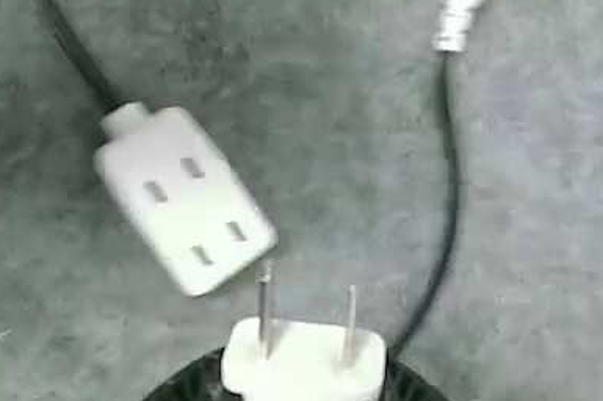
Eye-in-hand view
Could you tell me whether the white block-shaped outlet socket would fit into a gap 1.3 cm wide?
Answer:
No
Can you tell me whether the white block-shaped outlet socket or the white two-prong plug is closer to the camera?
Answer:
The white two-prong plug
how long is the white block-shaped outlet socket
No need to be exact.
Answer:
6 cm
